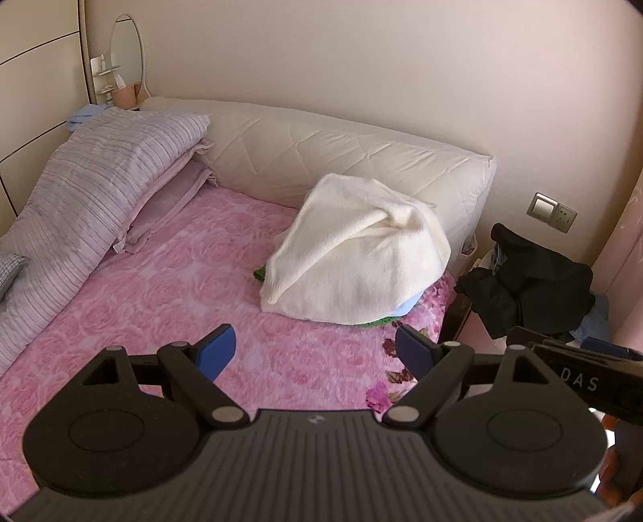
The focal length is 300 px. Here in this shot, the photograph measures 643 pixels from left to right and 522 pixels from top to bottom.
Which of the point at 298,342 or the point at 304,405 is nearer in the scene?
the point at 304,405

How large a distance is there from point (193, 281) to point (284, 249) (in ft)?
0.940

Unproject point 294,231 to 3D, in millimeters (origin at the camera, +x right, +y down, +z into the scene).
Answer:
(-43, -66, 618)

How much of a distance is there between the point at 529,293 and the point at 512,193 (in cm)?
39.1

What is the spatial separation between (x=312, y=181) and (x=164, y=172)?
17.64 inches

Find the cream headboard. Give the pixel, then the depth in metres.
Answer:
(341,152), 0.787 metres

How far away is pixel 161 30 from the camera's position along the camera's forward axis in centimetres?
92.1

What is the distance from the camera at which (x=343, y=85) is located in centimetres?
82.4

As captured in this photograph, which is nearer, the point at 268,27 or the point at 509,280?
the point at 509,280

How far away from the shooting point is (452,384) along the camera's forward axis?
2.97 inches

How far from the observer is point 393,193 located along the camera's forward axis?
642mm

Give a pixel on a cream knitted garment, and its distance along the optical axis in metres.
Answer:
(358, 252), 0.575 metres

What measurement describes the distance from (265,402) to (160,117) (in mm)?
868

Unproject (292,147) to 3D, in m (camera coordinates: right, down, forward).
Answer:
(-0.067, -0.337, 0.837)

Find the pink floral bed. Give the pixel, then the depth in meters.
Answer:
(181,289), 0.714 meters

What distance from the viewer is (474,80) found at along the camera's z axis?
0.646 metres

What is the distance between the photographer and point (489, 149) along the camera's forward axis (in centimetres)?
74.5

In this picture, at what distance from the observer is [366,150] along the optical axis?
2.507 ft

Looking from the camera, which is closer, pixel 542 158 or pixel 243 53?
pixel 542 158

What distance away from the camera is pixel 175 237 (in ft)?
2.753

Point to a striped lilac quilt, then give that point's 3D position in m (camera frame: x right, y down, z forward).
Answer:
[92, 188], at (-0.618, -0.208, 0.663)
